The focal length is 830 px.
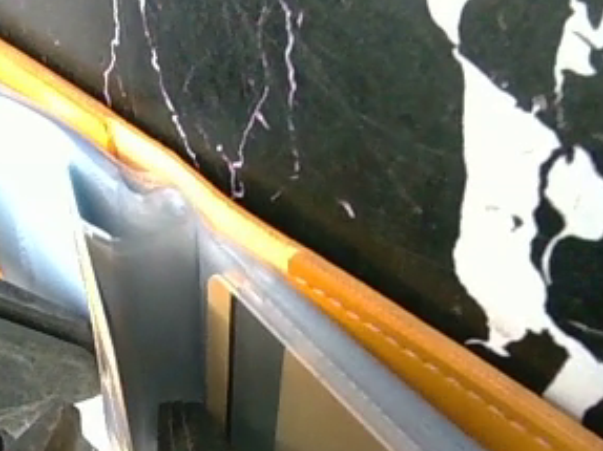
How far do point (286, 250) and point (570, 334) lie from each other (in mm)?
38

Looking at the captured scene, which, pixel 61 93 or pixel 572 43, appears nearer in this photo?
pixel 572 43

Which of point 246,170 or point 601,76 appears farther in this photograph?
point 246,170

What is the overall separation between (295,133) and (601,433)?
49 millimetres

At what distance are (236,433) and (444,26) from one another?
0.08 meters

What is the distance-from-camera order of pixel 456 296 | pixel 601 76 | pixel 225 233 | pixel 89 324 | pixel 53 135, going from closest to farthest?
1. pixel 601 76
2. pixel 456 296
3. pixel 225 233
4. pixel 53 135
5. pixel 89 324

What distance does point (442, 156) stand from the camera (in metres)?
0.09

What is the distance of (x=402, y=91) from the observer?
0.09m

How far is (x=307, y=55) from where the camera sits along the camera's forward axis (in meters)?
0.10

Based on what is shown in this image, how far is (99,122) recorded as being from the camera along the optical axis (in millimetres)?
133

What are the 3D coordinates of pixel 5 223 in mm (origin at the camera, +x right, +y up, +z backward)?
(-60, 1, -162)

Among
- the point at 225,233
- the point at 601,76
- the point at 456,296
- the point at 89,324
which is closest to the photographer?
the point at 601,76

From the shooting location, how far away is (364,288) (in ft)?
0.35

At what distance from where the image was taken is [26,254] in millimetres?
163

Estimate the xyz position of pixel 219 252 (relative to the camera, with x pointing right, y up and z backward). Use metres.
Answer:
(-0.012, -0.004, -0.121)

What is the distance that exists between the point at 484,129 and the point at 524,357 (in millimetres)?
26

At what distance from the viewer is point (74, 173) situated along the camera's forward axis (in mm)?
138

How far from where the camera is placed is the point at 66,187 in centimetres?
14.1

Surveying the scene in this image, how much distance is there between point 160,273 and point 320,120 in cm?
4.2

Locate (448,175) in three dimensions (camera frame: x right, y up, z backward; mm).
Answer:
(15, 5, -92)

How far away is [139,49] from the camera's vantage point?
0.405 feet

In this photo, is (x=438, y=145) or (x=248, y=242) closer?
(x=438, y=145)
